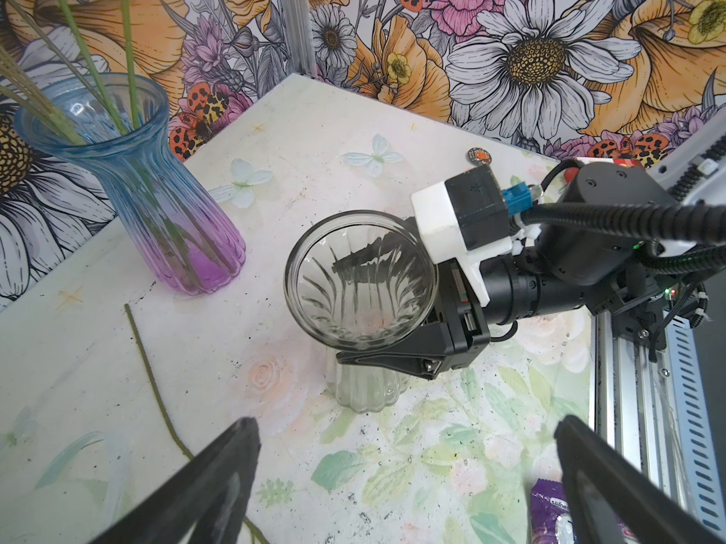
<question>How far past the fingertips, in the pointing direction, is the purple vase at (188, 240)? In cm, please. Answer in a sentence.</question>
<answer>Along where the gripper points, the separation between its tips and the purple vase at (188, 240) is 26.2 cm.</answer>
<question>Does the purple vase at (188, 240) lie on the left-hand or right-hand side of the gripper? Answer in a sentence.</question>
<answer>In the photo, the purple vase at (188, 240) is found to the left of the gripper.</answer>
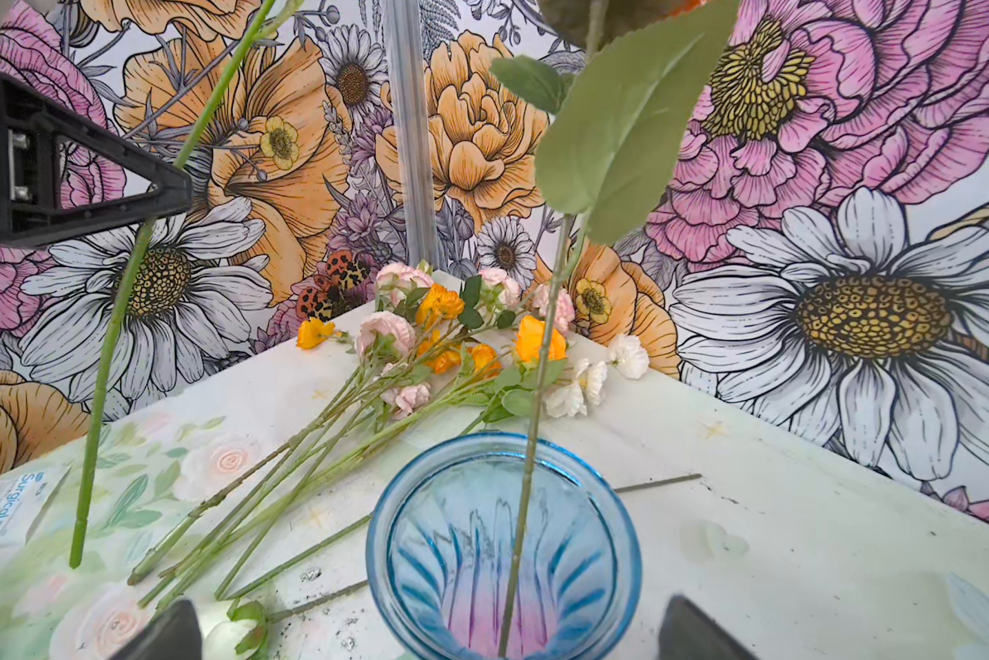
<question>How far past the fingertips, in the pointing direction, is the blue vase at (421, 546)? In cm, please. Answer in a sentence.</question>
<answer>Along where the gripper points, the separation between its tips and the blue vase at (421, 546) is 8.5 cm.</answer>
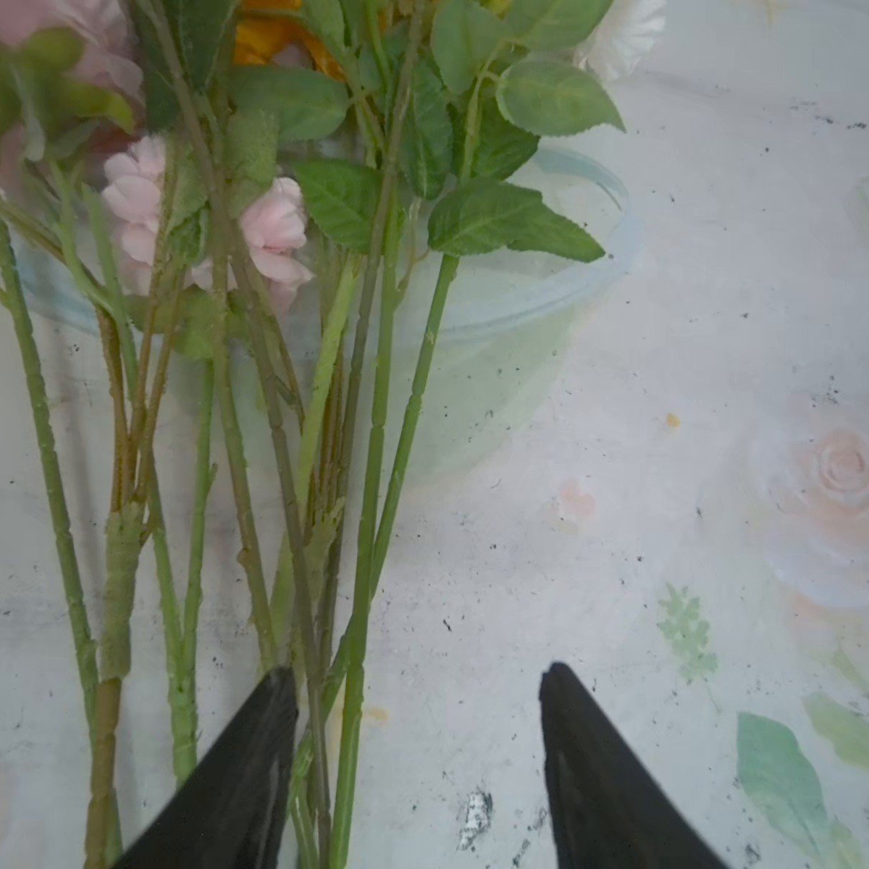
<question>How far past the fingertips, in the pointing direction, is the stem at (11, 297)? In cm, please. Answer in a sentence.</question>
<answer>Along where the gripper points, the separation between its tips and the stem at (11, 297) is 11.7 cm.</answer>
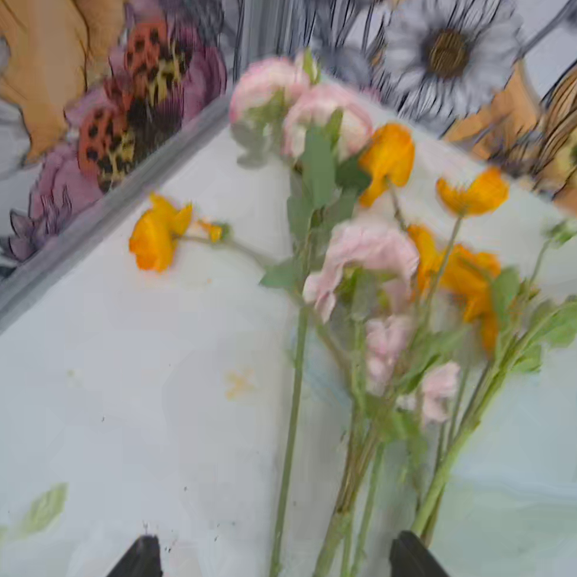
<question>How far past the fingertips, in the pointing direction, is the stem at (302, 321)? In cm, please. Answer in a sentence.</question>
<answer>Along where the gripper points, the separation between its tips and the stem at (302, 321) is 20.0 cm.</answer>
